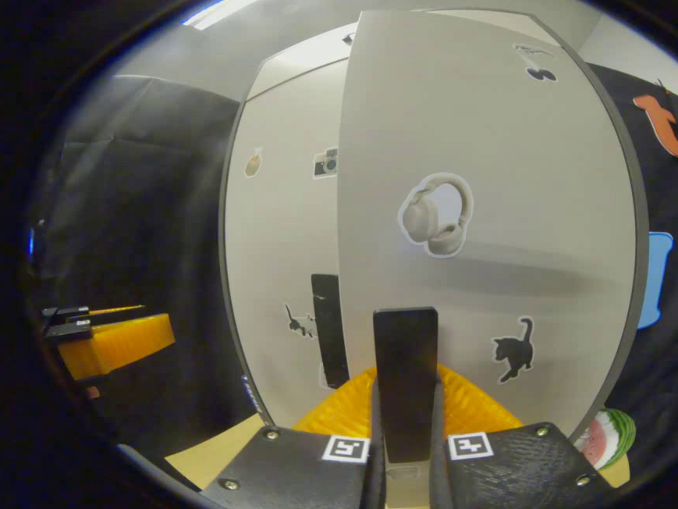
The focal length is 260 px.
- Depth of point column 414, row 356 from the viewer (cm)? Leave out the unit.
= 11.0
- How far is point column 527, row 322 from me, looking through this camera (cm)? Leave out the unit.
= 11.8
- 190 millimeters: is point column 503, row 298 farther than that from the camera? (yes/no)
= no
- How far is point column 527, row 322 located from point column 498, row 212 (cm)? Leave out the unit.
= 8.1
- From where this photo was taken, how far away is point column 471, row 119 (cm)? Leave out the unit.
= 11.9
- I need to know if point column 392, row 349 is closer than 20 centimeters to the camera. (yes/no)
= yes
